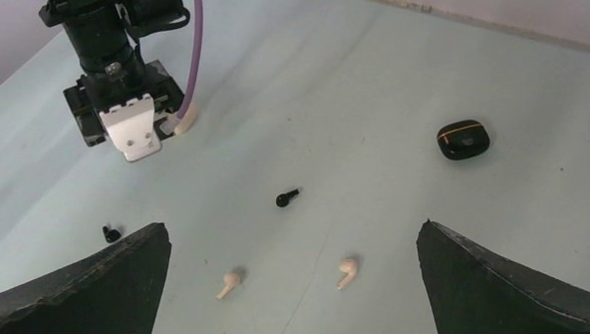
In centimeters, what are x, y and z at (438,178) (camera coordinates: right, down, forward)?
(15.9, 1.4, 47.8)

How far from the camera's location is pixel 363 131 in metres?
0.53

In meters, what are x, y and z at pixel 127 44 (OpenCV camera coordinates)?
(-0.176, -0.128, 0.452)

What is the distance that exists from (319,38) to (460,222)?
1.137 feet

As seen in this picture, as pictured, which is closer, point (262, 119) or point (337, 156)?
point (337, 156)

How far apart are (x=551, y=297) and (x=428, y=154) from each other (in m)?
0.43

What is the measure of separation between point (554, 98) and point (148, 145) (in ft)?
1.53

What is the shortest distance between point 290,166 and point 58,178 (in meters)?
0.33

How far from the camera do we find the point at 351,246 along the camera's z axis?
455mm

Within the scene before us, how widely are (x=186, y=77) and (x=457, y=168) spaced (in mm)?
412

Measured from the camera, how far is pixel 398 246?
1.458ft

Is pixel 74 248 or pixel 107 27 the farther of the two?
pixel 74 248

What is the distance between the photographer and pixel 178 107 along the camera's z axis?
51.3cm

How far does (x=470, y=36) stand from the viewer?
1.915 ft

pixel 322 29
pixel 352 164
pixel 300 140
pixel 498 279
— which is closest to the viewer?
pixel 498 279

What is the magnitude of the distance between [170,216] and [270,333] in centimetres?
19.3

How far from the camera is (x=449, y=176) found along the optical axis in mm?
476

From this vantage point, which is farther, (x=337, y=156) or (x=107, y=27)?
(x=337, y=156)

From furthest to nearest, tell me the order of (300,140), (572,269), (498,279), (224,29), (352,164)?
(224,29), (300,140), (352,164), (572,269), (498,279)

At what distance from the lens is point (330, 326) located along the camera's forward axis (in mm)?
414

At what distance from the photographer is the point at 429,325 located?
0.40m

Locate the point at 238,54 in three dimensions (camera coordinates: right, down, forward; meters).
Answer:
(-0.086, -0.171, 0.660)

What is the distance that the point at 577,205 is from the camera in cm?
43.0
